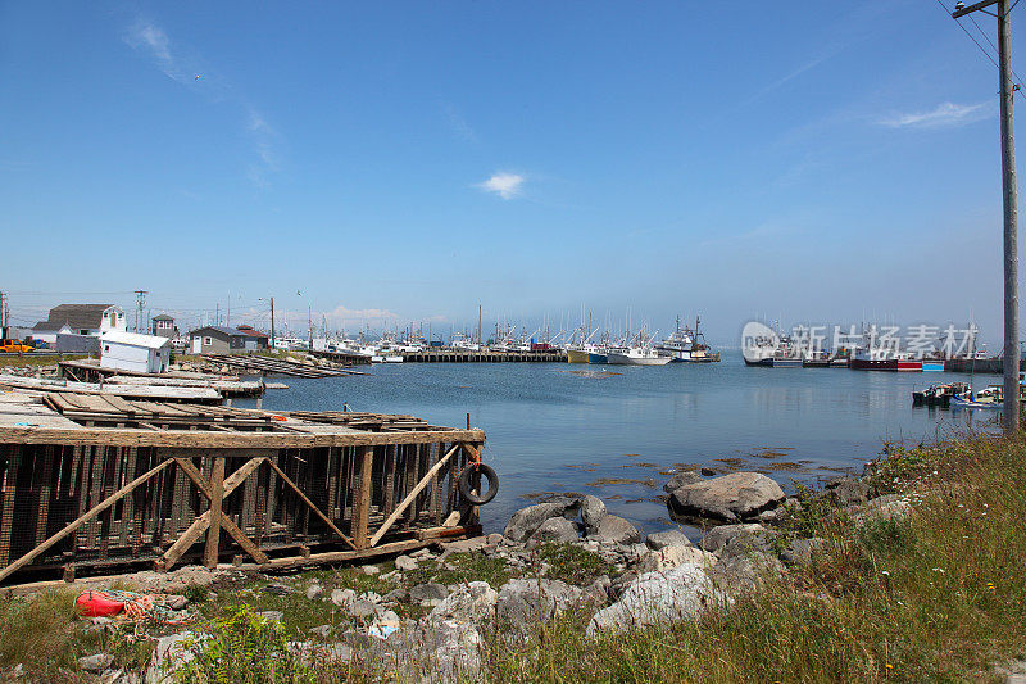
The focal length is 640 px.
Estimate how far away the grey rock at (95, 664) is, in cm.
620.3
